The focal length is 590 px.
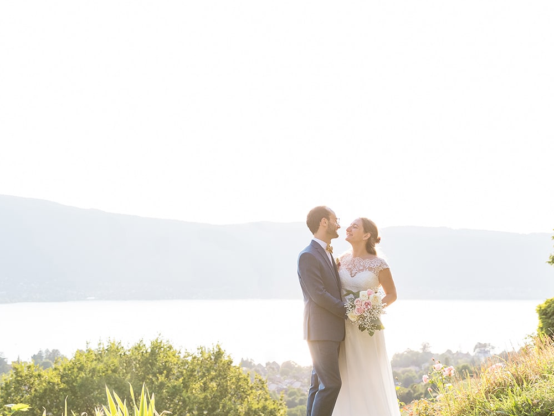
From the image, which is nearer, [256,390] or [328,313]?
[328,313]

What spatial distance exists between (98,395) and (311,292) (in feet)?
32.5

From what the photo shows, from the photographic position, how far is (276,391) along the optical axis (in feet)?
69.5

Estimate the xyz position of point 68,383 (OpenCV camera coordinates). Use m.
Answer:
(-4.96, 4.18, 13.93)

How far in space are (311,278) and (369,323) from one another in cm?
75

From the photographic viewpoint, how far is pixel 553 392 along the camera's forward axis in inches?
262

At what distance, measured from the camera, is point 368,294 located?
244 inches

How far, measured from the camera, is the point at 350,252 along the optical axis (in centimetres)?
673

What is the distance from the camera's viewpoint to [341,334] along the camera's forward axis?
20.5ft

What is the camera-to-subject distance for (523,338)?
11.2 m

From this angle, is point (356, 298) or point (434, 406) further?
point (434, 406)

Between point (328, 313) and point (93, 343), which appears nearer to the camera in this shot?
point (328, 313)

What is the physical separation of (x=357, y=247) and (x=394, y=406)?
5.63ft

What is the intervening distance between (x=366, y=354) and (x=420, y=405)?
2493 millimetres

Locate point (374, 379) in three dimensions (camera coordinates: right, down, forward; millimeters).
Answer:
(1018, 1805, 6409)

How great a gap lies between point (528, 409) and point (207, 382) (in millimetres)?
9196

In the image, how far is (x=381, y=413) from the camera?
633cm

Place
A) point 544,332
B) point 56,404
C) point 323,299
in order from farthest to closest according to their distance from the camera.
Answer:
point 56,404 > point 544,332 > point 323,299

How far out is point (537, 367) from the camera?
7344 millimetres

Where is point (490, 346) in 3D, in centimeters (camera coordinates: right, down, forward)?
(380, 249, 1102)

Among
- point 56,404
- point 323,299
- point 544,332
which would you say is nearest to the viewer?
point 323,299

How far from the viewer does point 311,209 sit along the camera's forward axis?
21.0 ft

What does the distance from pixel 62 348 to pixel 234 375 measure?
34.1 metres
